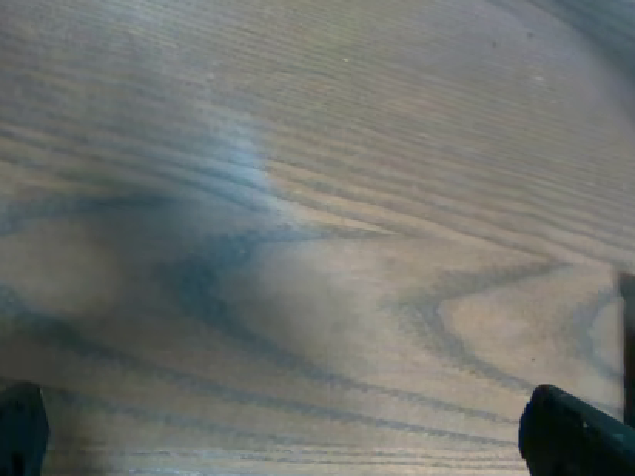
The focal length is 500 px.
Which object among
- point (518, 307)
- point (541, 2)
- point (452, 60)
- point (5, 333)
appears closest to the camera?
point (5, 333)

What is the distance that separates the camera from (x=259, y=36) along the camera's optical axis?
254 mm

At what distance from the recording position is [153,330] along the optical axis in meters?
0.19

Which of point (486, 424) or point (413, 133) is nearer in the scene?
point (486, 424)

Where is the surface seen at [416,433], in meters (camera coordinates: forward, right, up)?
(0.222, 0.043, -0.086)

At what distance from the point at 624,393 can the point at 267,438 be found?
20.3 cm

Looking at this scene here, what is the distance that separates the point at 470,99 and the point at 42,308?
25.4cm

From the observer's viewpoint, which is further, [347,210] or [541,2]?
[541,2]

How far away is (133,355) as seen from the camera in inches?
7.21

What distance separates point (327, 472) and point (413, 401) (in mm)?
51

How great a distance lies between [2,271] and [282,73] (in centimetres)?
15.8

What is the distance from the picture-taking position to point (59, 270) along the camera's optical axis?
18.1cm

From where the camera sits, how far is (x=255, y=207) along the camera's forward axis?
0.732 feet

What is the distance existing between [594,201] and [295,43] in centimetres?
20.7

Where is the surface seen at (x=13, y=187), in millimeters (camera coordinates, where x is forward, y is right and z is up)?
(183, -117, 20)

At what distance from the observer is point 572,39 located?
1.206ft

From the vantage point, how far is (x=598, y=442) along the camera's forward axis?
0.251 feet

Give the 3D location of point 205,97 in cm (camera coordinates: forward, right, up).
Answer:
(23.0, -5.2, 6.5)

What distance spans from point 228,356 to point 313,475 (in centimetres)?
5.8

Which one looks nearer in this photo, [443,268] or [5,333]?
[5,333]

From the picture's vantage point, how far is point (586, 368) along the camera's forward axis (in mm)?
274

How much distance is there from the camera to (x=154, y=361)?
0.19 metres

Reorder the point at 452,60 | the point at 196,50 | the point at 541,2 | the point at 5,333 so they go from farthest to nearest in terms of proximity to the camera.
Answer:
the point at 541,2, the point at 452,60, the point at 196,50, the point at 5,333
